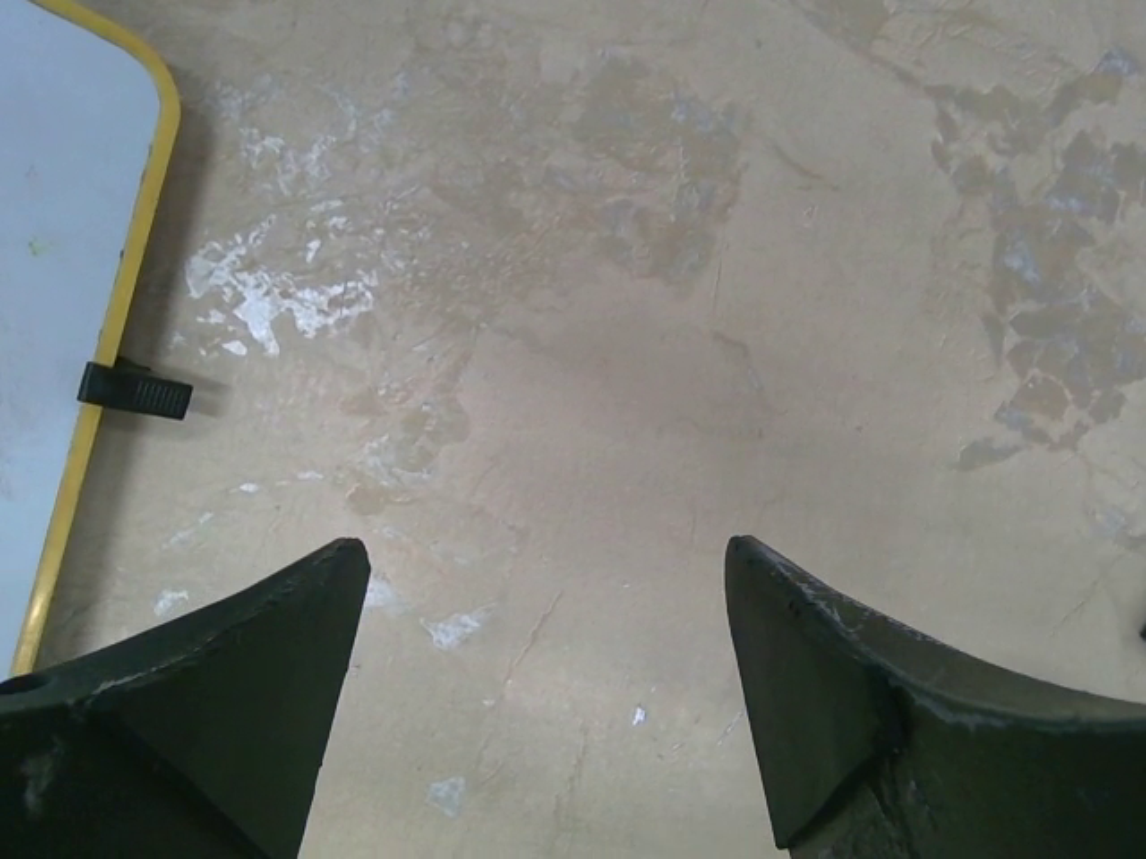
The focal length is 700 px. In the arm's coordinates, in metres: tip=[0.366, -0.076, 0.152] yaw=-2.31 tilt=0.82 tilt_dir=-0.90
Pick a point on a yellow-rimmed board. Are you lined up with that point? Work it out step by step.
Yellow-rimmed board: at (54, 215)
Spot straight below the gripper: (500, 491)
Offset right in the picture ≈ -0.140 m
Offset up in the picture ≈ 0.091 m
Picture right, in the arm's axes = (cos(yaw), sin(yaw)) = (cos(-2.31), sin(-2.31)) = (-0.674, -0.739)
Picture up, in the arm's axes = (-sin(yaw), cos(yaw)) = (0.739, -0.674)
Move = offset right · picture right + offset up · picture up = -0.140 · (-0.674, -0.739) + 0.091 · (0.739, -0.674) = (0.162, 0.042) m
Goal = tip + move = (0.366, -0.076) + (0.162, 0.042) = (0.528, -0.034) m
Length of the move = √(0.162² + 0.042²) = 0.167 m
Lined up (within 0.02 m)? 0.167 ≥ 0.02, so no
